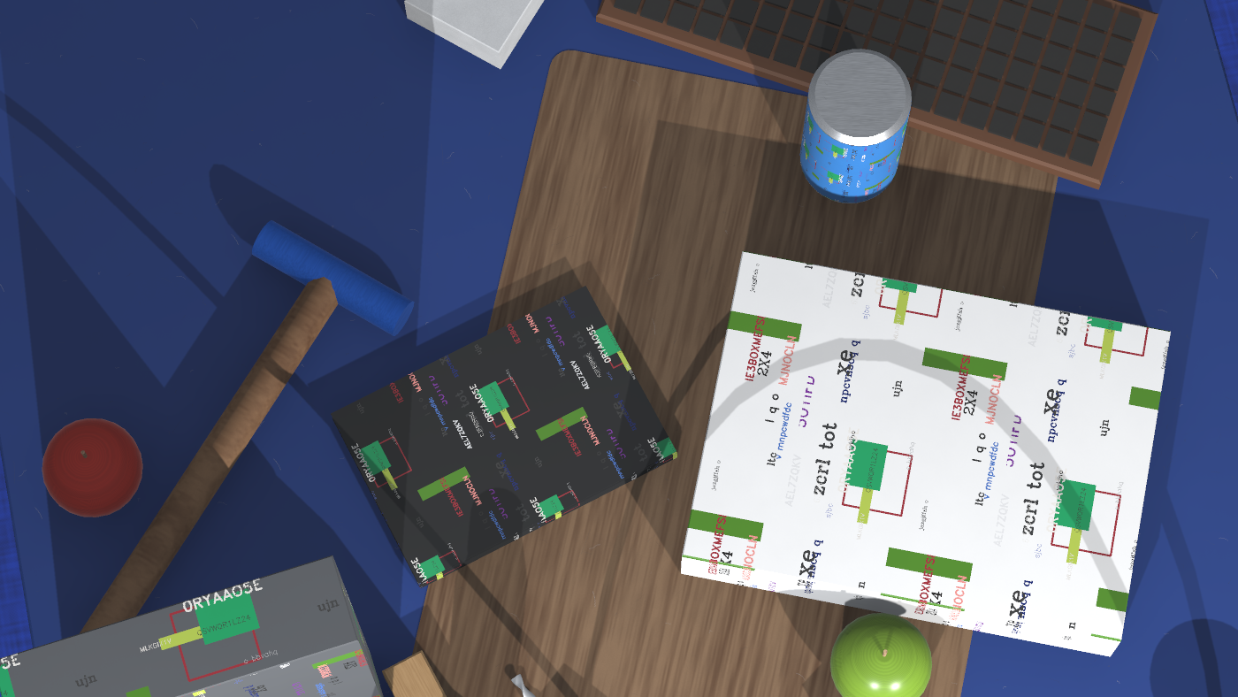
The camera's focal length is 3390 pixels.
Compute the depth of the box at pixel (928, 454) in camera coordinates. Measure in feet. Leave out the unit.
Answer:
7.1
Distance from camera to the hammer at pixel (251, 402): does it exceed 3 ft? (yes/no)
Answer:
Yes
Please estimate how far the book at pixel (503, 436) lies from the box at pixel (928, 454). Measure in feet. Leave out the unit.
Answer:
0.9
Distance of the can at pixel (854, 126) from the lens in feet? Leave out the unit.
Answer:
7.1
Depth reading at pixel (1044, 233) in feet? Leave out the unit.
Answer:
7.4
